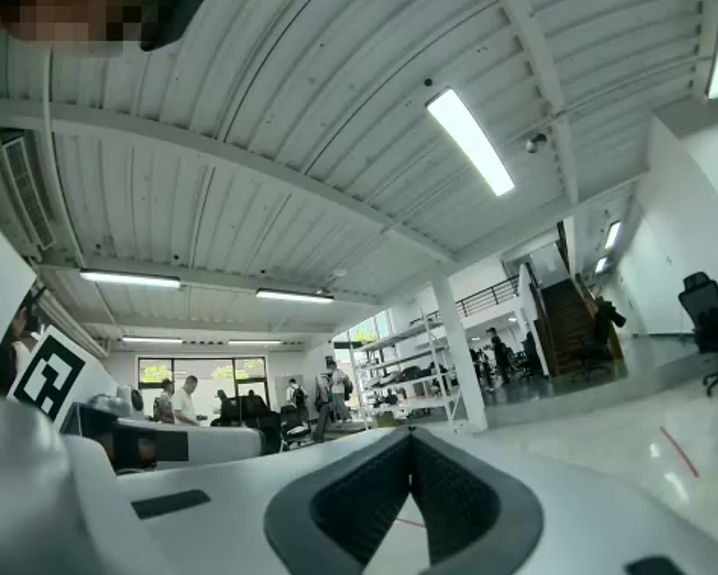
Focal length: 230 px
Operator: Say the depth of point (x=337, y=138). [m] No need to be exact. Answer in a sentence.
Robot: Looking through the camera, point (x=337, y=138) is about 1.7 meters away.
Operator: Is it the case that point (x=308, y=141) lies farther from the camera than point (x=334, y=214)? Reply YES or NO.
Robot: NO
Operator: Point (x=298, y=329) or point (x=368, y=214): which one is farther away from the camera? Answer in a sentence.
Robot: Given point (x=298, y=329) and point (x=368, y=214), the farther one from the lens is point (x=298, y=329).
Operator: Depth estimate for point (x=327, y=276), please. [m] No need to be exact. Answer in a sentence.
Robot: The estimated depth of point (x=327, y=276) from the camera is 3.6 meters.
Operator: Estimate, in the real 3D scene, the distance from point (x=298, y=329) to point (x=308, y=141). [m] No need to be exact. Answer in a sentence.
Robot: Between point (x=298, y=329) and point (x=308, y=141), the distance is 4.3 meters.
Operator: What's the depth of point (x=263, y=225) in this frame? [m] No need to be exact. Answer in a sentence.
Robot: Point (x=263, y=225) has a depth from the camera of 2.5 meters.
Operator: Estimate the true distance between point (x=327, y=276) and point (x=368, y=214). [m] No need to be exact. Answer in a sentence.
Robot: A string stretched from point (x=327, y=276) to point (x=368, y=214) would measure 1.4 meters.
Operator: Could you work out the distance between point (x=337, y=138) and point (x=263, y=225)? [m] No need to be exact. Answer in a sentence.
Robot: The vector from point (x=337, y=138) to point (x=263, y=225) has a length of 1.3 meters.
